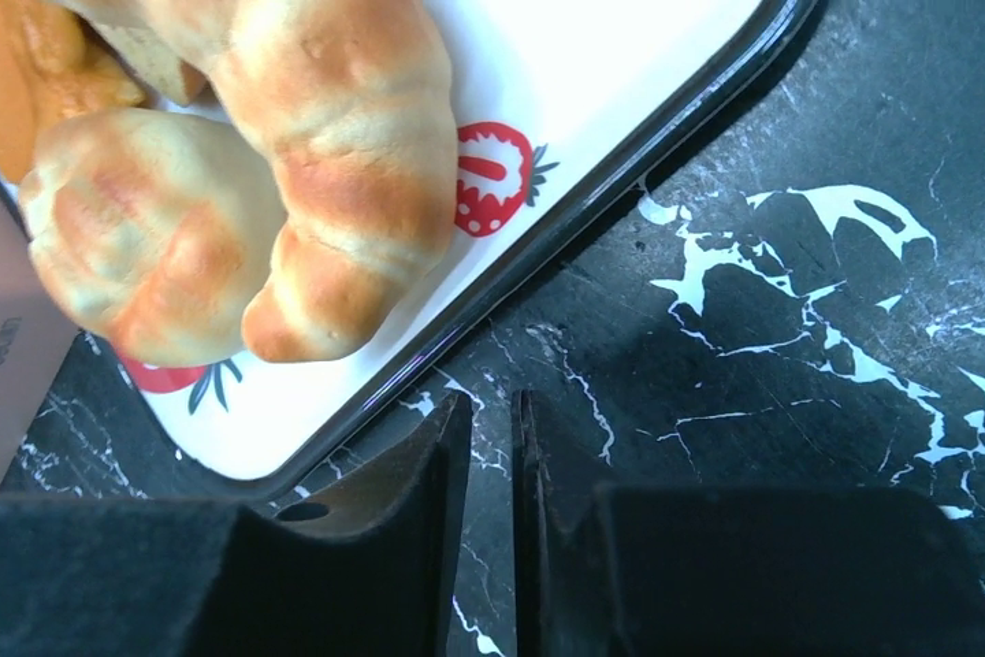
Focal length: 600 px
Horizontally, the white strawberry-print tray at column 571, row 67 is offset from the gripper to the right.
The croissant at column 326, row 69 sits 3.3 in from the gripper's fingertips.
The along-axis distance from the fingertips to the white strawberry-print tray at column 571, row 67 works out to 2.3 in.
